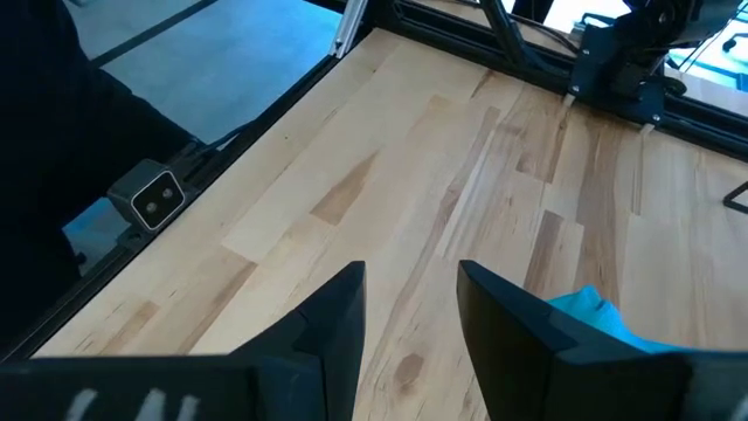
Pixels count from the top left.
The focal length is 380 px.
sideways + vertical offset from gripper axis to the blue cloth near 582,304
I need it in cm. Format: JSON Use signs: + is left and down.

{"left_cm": -16.3, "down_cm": 13.3}

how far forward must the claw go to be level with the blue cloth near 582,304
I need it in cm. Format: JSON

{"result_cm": 17.9}

